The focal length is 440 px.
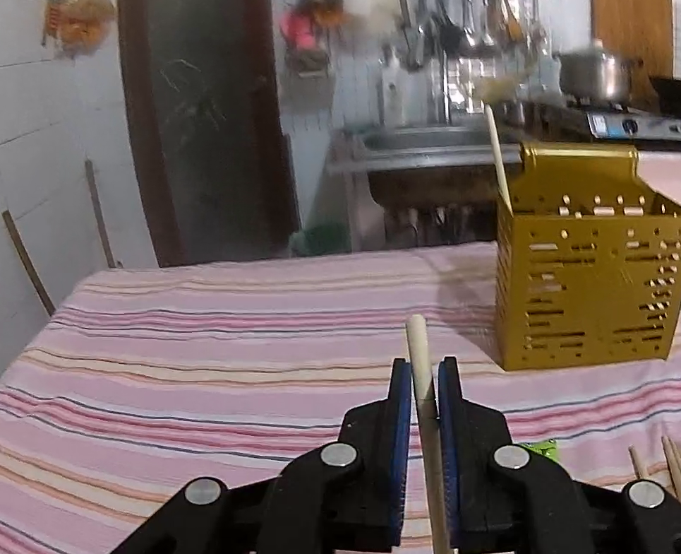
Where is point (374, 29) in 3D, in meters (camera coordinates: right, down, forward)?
(0.083, -0.824, 1.292)

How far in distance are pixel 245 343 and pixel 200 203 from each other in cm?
143.9

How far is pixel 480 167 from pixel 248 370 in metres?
0.93

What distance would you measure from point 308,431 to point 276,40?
4.833 ft

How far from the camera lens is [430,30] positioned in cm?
126.4

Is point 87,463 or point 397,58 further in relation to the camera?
point 397,58

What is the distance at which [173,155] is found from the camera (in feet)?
5.28

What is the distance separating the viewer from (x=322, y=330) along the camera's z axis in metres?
0.40

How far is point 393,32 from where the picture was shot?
1.32 meters

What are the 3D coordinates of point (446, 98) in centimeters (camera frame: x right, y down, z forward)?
(35.3, -62.5, 140.4)

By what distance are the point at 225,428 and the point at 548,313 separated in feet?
0.84

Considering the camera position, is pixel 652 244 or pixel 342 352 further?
pixel 342 352

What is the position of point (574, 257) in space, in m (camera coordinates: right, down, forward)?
(0.162, -0.013, 0.273)

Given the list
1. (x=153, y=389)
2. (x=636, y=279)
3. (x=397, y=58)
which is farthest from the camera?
(x=397, y=58)

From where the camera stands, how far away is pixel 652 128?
1.01m

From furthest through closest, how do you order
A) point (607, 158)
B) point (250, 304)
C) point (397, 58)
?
point (397, 58), point (250, 304), point (607, 158)

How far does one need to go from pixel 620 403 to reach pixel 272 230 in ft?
5.19

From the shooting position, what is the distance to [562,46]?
1340mm

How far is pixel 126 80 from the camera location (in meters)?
1.46

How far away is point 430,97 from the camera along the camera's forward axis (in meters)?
1.42

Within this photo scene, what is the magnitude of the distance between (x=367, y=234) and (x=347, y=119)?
0.49 m

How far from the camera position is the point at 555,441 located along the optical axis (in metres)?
0.25

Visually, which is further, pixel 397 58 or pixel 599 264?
pixel 397 58
